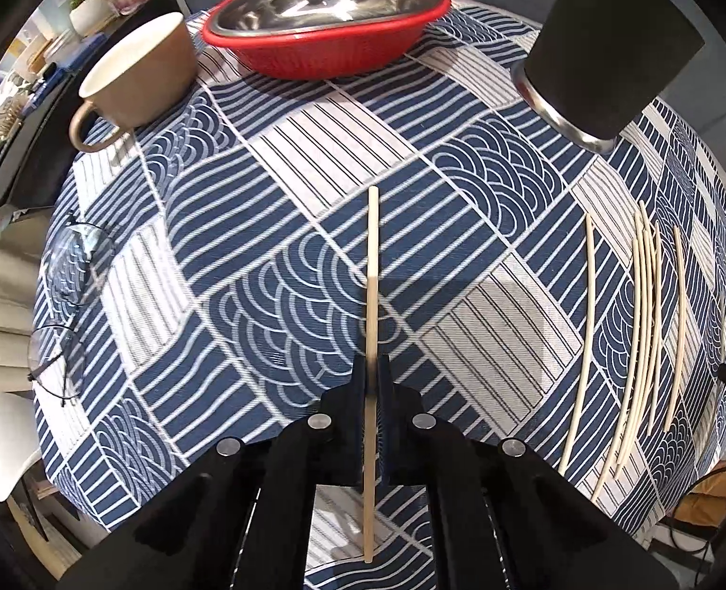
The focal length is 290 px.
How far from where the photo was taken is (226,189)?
0.15 metres

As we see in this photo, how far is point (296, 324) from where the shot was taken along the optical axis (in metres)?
0.14

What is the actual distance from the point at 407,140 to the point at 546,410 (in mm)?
183

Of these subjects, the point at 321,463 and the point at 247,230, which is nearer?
the point at 321,463

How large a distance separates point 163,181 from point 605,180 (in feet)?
1.11

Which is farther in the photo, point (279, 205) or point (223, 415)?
point (279, 205)

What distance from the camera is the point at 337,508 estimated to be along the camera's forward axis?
122mm

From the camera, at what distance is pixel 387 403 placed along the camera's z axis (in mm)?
86

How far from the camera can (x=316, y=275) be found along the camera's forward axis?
0.14m

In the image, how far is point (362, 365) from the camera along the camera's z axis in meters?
0.11

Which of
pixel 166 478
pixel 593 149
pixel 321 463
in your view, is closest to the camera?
pixel 321 463

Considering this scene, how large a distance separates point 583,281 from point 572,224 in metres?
0.04

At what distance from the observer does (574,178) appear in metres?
0.16

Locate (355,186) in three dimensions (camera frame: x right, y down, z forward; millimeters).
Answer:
(-4, -60, 154)

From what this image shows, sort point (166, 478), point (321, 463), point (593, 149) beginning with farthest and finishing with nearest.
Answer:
1. point (593, 149)
2. point (166, 478)
3. point (321, 463)

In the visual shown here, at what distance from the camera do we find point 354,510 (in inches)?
4.79

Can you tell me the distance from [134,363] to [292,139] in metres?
0.17

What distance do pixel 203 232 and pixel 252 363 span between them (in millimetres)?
79

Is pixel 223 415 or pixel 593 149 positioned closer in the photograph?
pixel 223 415

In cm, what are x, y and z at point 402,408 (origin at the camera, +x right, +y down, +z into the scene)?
(1.2, 3.5, 8.5)

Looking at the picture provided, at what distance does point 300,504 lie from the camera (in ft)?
0.16

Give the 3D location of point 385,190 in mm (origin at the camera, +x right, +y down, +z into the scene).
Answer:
(12, -58, 154)

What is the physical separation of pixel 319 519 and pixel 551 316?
0.17 metres
